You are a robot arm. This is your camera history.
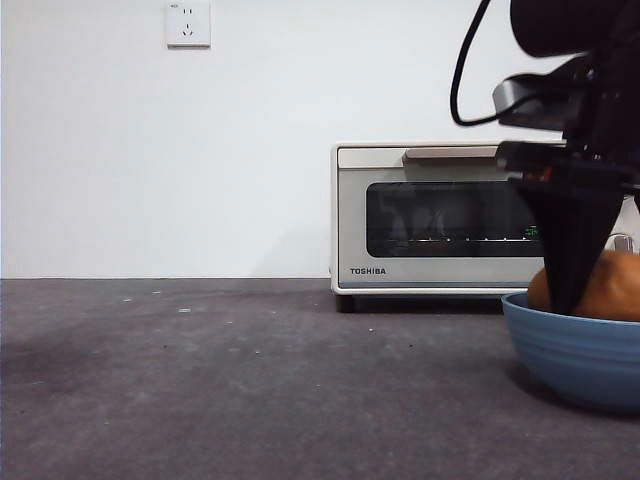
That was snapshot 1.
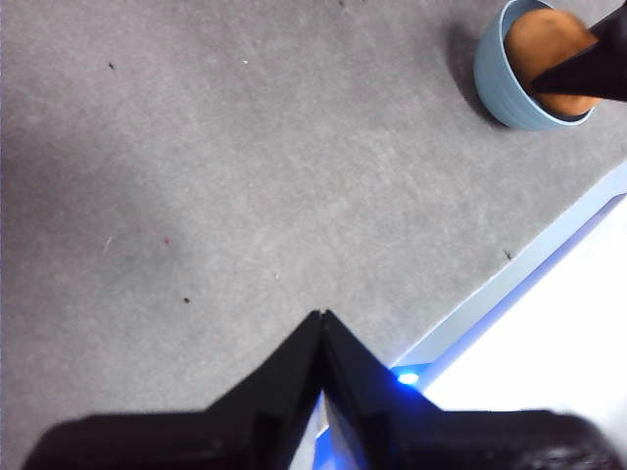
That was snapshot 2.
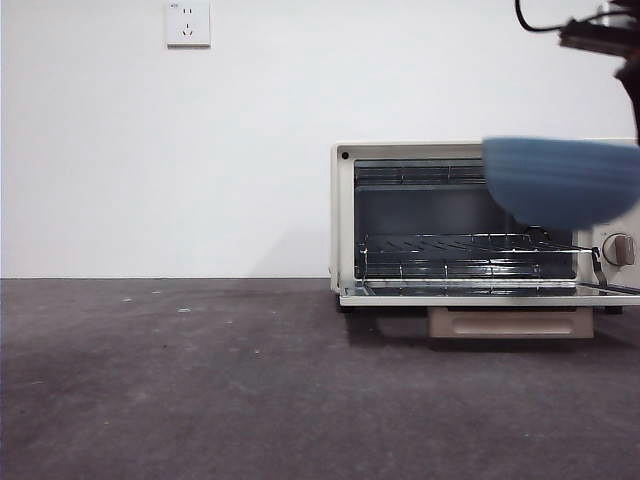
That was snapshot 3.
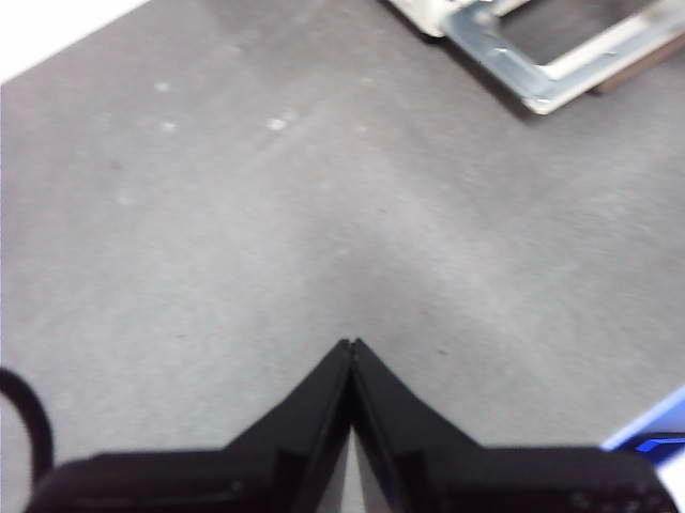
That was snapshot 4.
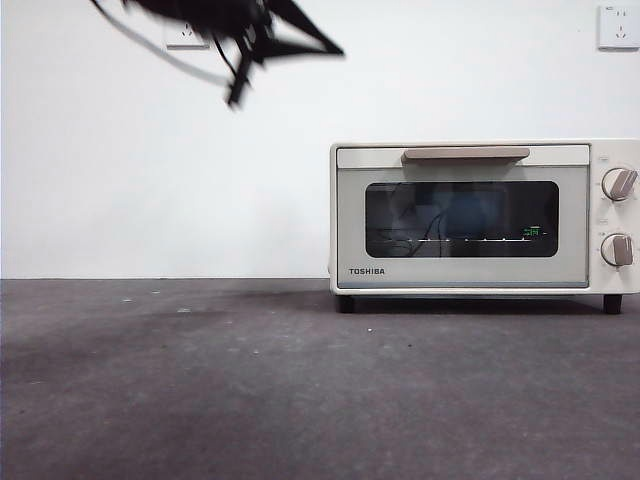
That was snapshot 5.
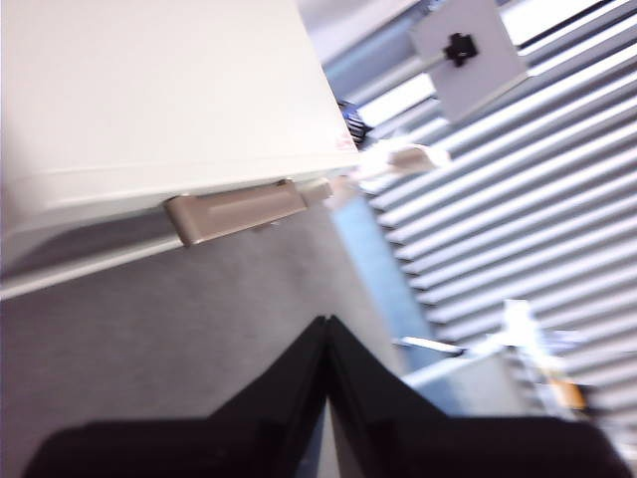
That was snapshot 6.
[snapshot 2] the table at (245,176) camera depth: 29cm.
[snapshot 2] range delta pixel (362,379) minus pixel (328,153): -23cm.
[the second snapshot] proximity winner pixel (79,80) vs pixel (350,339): Pixel (350,339).
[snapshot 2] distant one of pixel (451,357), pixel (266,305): Pixel (451,357).
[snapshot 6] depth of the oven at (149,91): 23cm.
